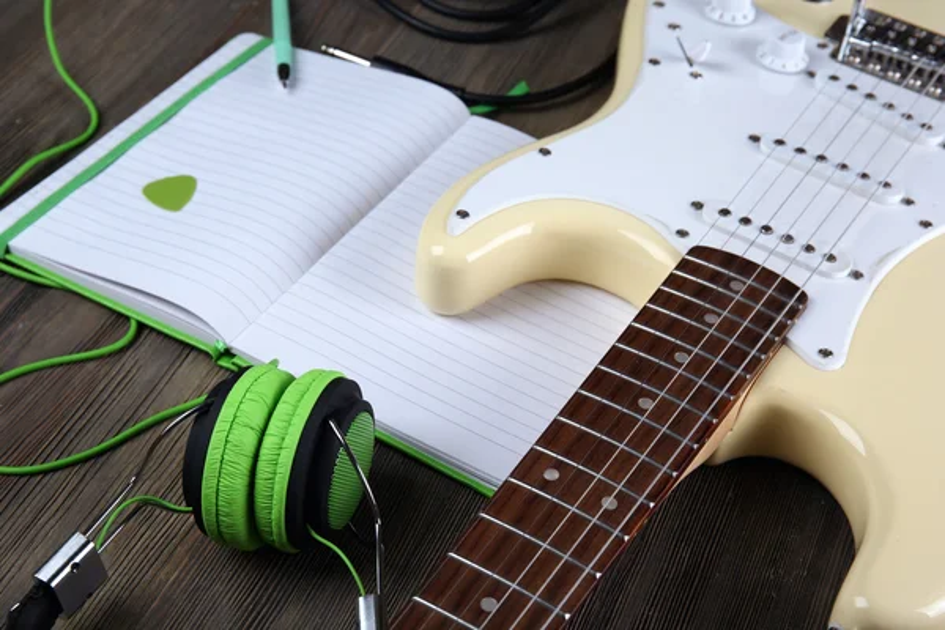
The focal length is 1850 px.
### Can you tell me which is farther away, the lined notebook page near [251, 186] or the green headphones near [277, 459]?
the lined notebook page

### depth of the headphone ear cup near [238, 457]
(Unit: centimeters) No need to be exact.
around 76 cm

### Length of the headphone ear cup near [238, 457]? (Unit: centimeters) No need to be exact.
around 8 cm

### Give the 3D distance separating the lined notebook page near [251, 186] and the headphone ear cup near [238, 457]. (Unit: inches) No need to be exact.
around 9 in

